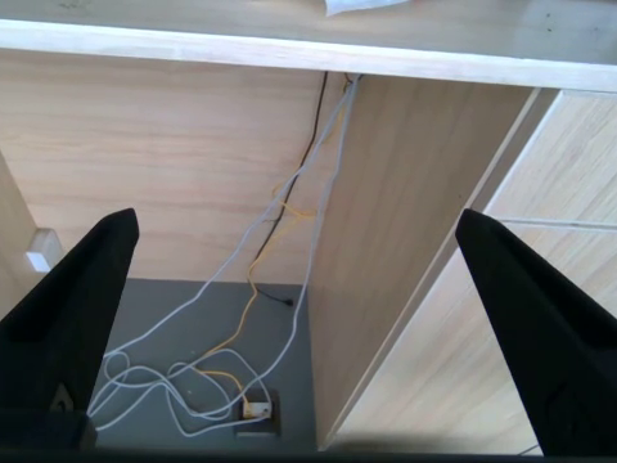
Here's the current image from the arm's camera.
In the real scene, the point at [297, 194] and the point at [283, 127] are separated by 0.193 metres, point to point.
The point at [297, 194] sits 1.074 metres from the camera.
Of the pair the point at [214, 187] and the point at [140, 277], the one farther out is the point at [140, 277].
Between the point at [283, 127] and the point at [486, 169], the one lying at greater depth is the point at [283, 127].
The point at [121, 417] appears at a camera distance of 1.068 metres.
